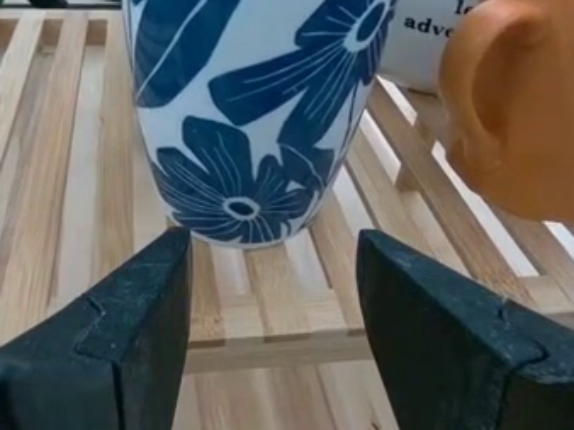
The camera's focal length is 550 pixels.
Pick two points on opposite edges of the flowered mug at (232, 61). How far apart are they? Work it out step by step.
Physical size ≈ 7.5 cm
Edges: (129, 61), (379, 61)
Size in the image = 379 - 129 = 250 px
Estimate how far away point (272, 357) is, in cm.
17.9
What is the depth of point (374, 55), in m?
0.161
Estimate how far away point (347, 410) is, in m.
0.333
